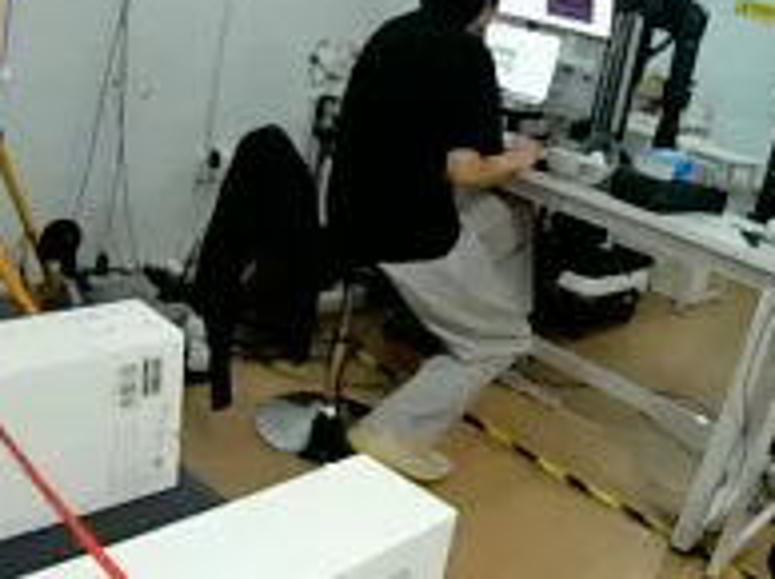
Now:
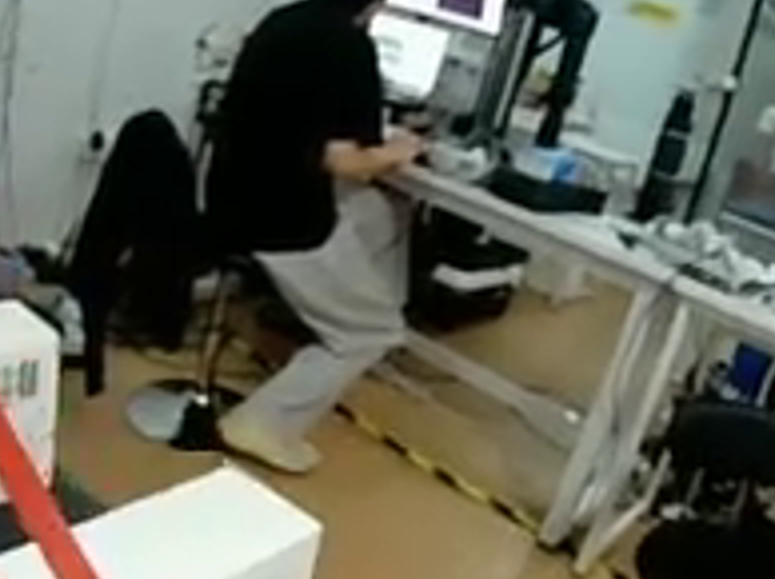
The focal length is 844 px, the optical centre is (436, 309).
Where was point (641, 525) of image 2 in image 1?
[773, 527]
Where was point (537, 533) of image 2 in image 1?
[669, 538]
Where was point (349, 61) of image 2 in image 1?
[464, 71]
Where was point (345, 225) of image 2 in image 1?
[468, 234]
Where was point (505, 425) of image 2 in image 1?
[636, 430]
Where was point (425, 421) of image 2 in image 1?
[555, 428]
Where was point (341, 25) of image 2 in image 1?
[454, 35]
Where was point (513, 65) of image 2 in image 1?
[626, 69]
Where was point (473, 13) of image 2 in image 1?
[583, 18]
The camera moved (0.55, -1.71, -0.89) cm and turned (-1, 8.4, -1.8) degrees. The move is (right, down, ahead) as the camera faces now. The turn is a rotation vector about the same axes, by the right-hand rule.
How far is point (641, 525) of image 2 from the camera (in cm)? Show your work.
Match in image 1: (773, 527)
Lens distortion: too large to triangulate
Estimated depth ≈ 225.4 cm
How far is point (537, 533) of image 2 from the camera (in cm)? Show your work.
Match in image 1: (669, 538)
Lens distortion: too large to triangulate
Estimated depth ≈ 208.1 cm
